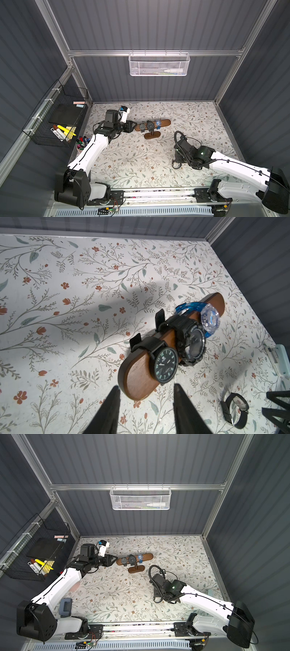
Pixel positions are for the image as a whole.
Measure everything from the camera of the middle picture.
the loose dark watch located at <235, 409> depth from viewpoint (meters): 0.356
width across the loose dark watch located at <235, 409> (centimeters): 6.9
